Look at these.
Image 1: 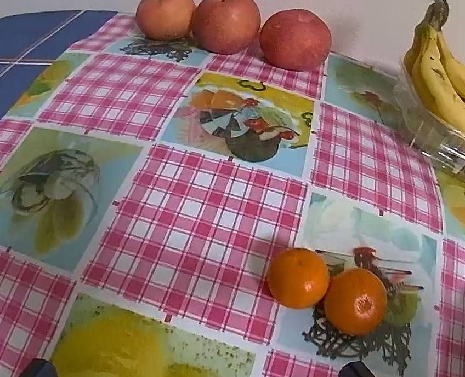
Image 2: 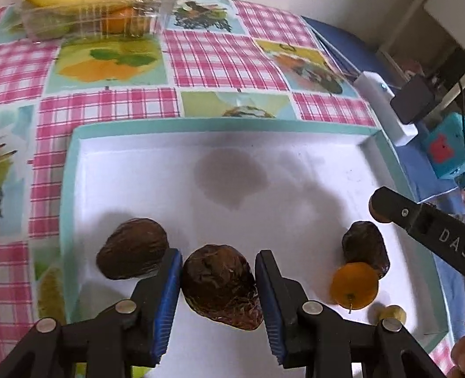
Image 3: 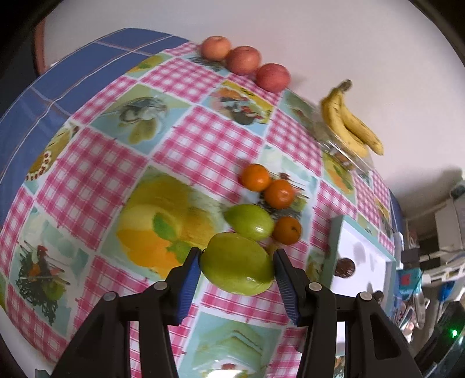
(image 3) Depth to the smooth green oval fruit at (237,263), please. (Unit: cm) 9.6
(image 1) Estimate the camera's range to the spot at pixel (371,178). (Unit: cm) 26.2
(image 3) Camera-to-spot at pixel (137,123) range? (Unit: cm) 19.8
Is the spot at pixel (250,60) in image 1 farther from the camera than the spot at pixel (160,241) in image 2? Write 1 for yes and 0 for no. 1
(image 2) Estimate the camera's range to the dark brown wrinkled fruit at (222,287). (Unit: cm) 10.3
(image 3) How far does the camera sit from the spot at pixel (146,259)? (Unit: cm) 15.8
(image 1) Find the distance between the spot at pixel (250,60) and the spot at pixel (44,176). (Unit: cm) 25.1
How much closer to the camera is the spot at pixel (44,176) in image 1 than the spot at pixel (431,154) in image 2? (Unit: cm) 10.2
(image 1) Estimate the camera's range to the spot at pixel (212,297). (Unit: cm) 19.1
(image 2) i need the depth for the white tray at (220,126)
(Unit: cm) 19.9
